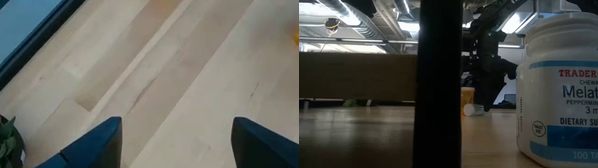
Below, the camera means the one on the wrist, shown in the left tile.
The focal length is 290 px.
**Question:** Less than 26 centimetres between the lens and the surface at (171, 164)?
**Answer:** No.

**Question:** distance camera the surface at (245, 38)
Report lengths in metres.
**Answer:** I'd say 0.422 metres.

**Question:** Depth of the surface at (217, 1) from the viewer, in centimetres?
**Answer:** I'd estimate 45.8 centimetres.

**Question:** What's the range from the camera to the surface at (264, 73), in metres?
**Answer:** Close to 0.395 metres.

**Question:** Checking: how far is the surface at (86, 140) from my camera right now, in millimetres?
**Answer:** Looks like 85 millimetres.

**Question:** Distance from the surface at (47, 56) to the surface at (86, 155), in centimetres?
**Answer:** About 42.8 centimetres apart.

